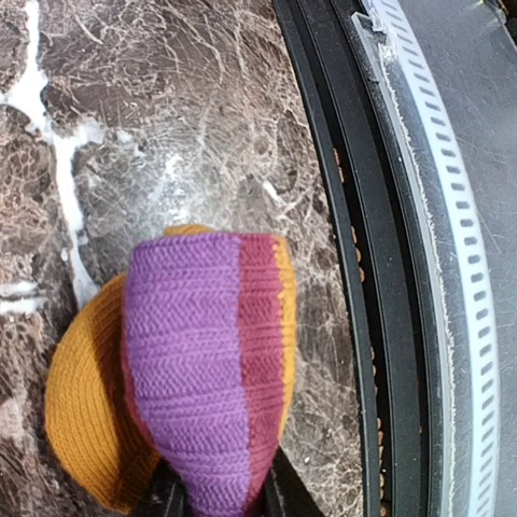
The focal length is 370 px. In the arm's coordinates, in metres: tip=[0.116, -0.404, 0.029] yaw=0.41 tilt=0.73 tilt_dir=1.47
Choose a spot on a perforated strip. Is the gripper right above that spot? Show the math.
Perforated strip: pixel (388, 16)
Going straight down, the gripper lands at: (199, 436)
Error right in the image: about 0.135 m
Error up in the image: about 0.235 m
Image right, in the arm's axes = (cos(yaw), sin(yaw)) = (cos(0.41), sin(0.41)) = (0.917, 0.399)
Image up, in the arm's axes = (-sin(yaw), cos(yaw)) = (-0.399, 0.917)
Move = error right * image right + error up * image up = 0.135 * (0.917, 0.399) + 0.235 * (-0.399, 0.917) = (0.030, 0.269) m
Goal = tip + move = (0.116, -0.404) + (0.030, 0.269) = (0.146, -0.135) m
Distance to move = sqrt(0.030^2 + 0.269^2) = 0.271 m
Lined up (within 0.02 m)? 0.271 >= 0.02, so no
